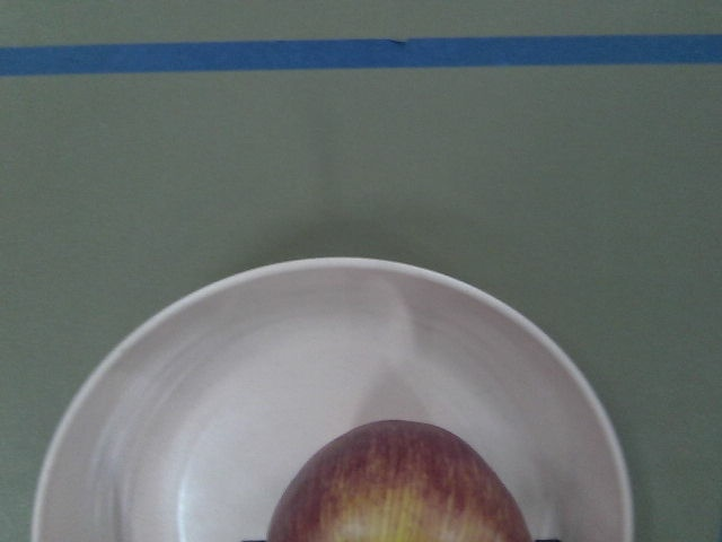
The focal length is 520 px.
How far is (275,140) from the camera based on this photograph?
0.649 feet

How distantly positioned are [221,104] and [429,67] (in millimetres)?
79

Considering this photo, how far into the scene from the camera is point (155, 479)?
0.650 ft

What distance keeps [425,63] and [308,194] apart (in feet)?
0.22

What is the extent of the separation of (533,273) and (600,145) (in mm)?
56

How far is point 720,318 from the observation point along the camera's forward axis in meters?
0.20

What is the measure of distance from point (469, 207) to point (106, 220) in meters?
0.14

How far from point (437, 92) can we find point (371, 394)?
11.7 cm

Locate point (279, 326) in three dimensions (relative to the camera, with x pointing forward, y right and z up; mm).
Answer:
(195, -31, -20)

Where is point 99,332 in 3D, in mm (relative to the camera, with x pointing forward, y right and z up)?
(199, -99, -23)

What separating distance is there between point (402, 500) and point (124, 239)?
137 millimetres

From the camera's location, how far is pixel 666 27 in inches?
7.81

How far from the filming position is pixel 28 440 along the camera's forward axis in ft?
0.65

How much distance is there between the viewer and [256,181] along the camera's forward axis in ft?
0.65

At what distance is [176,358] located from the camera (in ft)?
0.63

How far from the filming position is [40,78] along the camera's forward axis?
19.2cm

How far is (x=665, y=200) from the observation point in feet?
0.67

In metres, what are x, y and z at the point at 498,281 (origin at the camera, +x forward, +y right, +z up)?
(0.206, 0.054, -0.003)
